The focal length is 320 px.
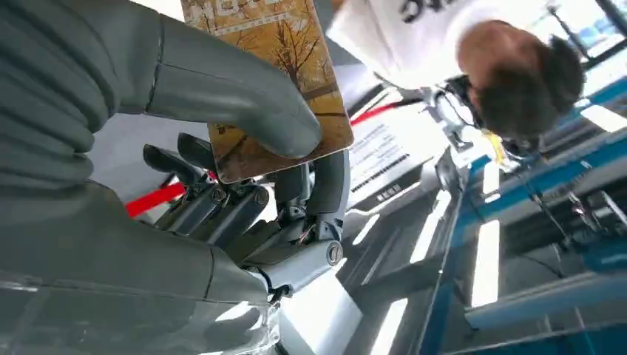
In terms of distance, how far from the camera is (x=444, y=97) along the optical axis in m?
1.895
